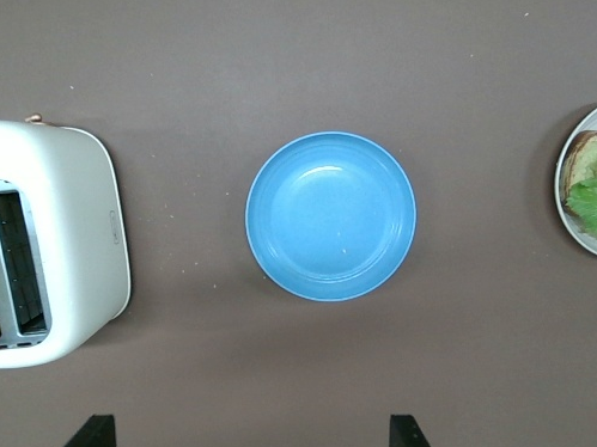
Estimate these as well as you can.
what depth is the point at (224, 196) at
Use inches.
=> 21.9
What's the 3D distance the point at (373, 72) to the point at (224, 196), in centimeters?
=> 22.7
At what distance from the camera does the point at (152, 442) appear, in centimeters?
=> 58.9
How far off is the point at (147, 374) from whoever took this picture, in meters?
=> 0.578
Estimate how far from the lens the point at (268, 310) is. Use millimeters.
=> 576
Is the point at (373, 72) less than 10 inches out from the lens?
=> no
